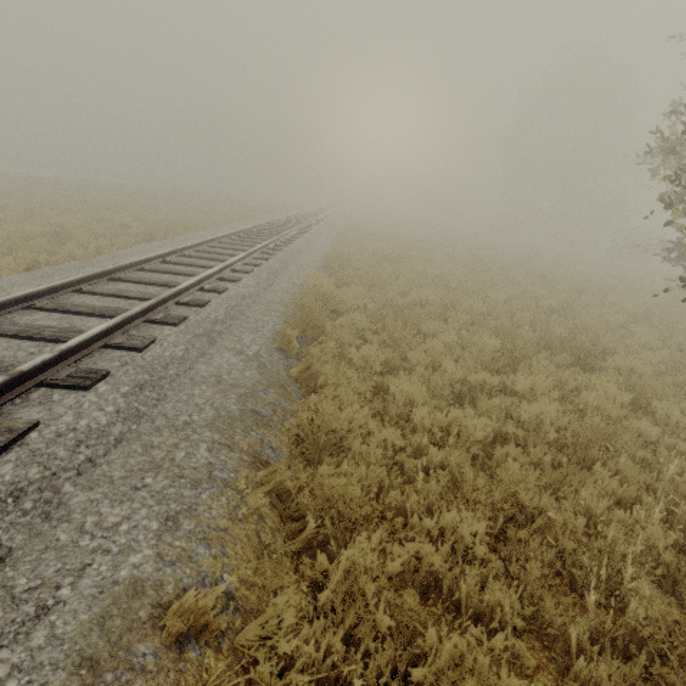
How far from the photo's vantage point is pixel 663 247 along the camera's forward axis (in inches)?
506

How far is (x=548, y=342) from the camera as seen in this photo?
934 cm

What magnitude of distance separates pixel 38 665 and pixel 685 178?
1555 centimetres

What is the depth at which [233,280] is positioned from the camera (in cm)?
974

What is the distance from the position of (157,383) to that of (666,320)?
14.8m

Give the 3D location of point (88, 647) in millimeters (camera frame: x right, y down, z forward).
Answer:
(-1224, 1473, 2534)

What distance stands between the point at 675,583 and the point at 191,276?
9060mm

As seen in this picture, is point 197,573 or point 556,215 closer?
point 197,573

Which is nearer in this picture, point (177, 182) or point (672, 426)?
point (672, 426)

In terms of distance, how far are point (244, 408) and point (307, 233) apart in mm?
17621

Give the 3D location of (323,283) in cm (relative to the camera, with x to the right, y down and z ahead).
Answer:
(-37, -129, 965)

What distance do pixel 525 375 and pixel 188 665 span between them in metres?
5.70

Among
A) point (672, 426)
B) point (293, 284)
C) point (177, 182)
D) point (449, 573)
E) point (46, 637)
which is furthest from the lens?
point (177, 182)

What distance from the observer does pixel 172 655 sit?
8.65ft

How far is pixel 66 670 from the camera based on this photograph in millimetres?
2422

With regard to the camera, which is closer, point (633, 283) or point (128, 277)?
point (128, 277)

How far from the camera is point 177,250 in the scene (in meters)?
11.7

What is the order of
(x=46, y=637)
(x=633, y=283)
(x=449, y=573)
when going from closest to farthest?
(x=46, y=637), (x=449, y=573), (x=633, y=283)

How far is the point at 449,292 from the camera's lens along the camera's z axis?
42.8ft

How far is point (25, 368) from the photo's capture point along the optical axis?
4.45m

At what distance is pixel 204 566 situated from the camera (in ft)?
10.4
